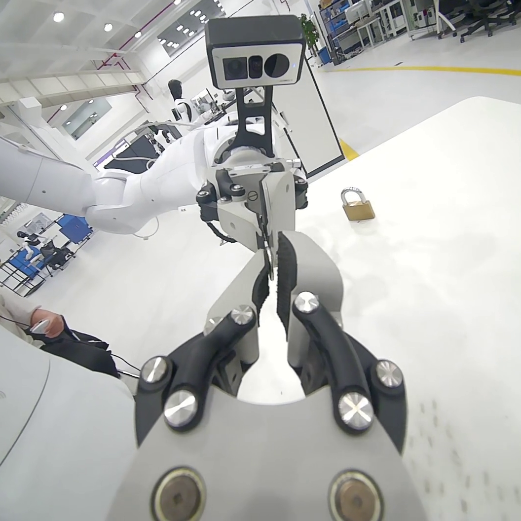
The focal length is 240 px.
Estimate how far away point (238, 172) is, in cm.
19.2
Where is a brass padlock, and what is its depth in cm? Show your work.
Pixel: (358, 210)
Edges: (344, 210), (366, 200)
Span in pixels = sqrt((366 - 344)^2 + (210 - 200)^2) = 24 px
Actual span: about 3.9 cm
Distance from the camera = focal length * actual span / span in pixels = 240 * 3.9 / 24 = 39.0 cm
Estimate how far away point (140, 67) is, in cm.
560.8
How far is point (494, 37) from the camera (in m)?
2.409
